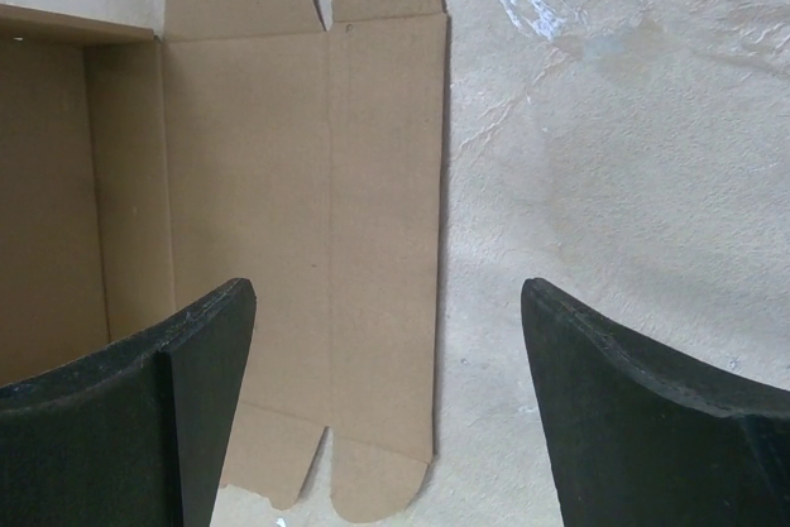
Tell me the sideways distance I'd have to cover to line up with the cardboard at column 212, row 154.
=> Left by 0.081m
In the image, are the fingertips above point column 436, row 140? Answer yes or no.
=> No
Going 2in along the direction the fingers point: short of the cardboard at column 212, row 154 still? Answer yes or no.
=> Yes
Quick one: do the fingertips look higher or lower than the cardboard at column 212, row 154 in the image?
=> Lower
